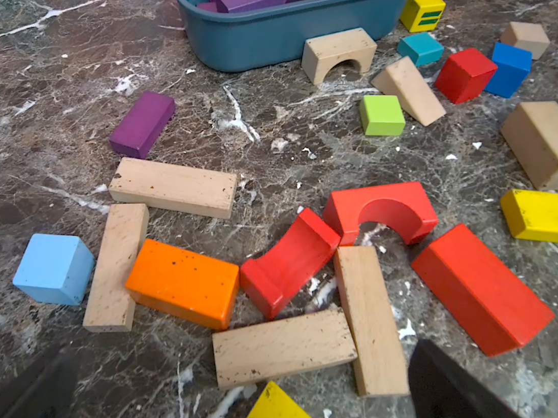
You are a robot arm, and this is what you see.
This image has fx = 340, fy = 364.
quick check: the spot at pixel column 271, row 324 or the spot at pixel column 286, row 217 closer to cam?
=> The spot at pixel column 271, row 324
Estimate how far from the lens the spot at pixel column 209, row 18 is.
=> 25.5 cm
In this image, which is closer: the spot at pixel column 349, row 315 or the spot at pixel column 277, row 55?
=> The spot at pixel column 349, row 315
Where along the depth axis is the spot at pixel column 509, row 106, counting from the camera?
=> 32.4 cm
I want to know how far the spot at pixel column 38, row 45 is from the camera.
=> 32.2 cm
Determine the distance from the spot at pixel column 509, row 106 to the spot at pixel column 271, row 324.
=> 28.4 cm
